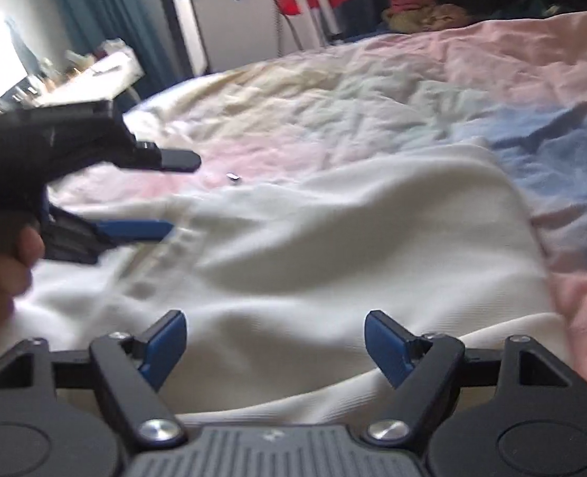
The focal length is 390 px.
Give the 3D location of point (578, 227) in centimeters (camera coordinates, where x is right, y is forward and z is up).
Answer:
(19.7, 22.0, 0.6)

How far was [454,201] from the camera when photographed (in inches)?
9.07

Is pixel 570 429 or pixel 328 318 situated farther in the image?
pixel 328 318

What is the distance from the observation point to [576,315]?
17.7 centimetres

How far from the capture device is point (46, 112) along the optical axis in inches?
6.29

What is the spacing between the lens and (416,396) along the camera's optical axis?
0.069 meters

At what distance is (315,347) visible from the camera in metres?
0.190

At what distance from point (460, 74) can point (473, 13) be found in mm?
829

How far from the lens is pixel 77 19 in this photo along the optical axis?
1.864m

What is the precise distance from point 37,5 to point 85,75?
1.068 m

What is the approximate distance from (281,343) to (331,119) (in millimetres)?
344

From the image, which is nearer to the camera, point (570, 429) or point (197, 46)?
point (570, 429)

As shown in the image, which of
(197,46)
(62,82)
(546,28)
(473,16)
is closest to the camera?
(546,28)

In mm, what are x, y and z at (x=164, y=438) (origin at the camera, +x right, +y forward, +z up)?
(-20, 55, -32)

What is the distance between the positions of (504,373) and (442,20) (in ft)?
4.126

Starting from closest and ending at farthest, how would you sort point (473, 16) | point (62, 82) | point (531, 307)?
1. point (531, 307)
2. point (473, 16)
3. point (62, 82)

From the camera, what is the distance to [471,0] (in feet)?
3.298

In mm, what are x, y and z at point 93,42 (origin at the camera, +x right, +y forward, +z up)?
(-1202, 1943, 1187)

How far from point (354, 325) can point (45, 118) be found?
0.614 ft

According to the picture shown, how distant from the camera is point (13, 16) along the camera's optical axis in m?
1.672

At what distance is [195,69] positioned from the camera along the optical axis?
1207 mm

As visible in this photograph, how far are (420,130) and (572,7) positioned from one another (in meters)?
0.966

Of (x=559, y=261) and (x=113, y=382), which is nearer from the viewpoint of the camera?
(x=113, y=382)
